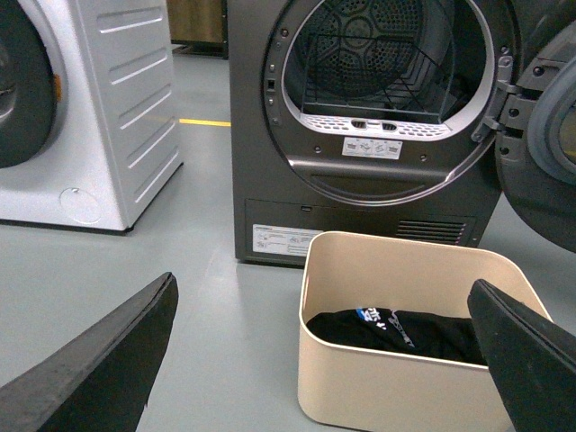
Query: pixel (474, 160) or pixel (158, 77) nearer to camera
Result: pixel (474, 160)
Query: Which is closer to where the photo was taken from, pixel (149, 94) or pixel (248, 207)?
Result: pixel (248, 207)
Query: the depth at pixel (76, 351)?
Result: about 69 millimetres
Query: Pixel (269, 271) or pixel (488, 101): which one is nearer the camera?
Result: pixel (488, 101)
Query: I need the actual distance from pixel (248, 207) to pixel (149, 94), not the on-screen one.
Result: about 508 millimetres
